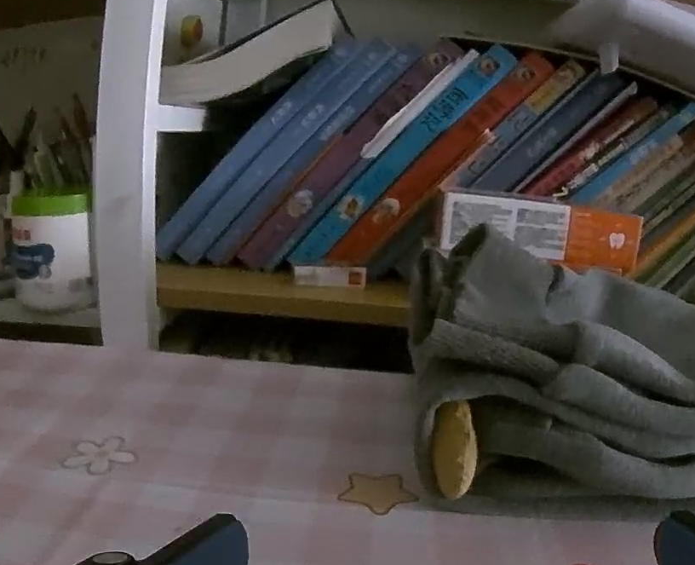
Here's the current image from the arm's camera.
| the spot at (594, 362) depth value | 9.5 inches |
| direct distance the spot at (286, 500)–the spot at (165, 161) | 13.5 inches |
| the spot at (375, 169) depth | 19.3 inches |
